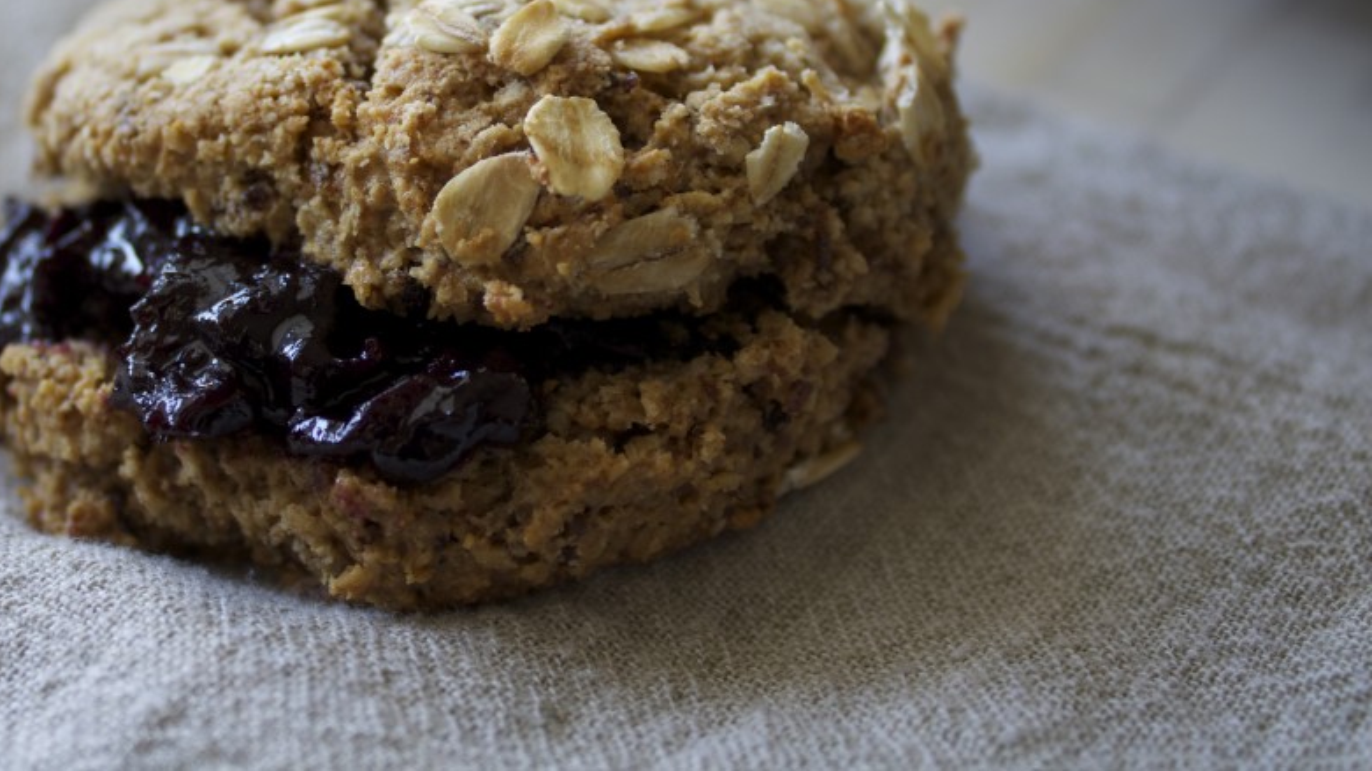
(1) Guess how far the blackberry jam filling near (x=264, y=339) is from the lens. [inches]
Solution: About 7.5 in.
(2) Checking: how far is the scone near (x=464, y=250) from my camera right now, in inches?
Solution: About 7.3 in.
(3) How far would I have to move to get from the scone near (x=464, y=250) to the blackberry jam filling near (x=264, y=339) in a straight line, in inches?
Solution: About 0.7 in.
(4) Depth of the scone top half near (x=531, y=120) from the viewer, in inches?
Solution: About 7.5 in.
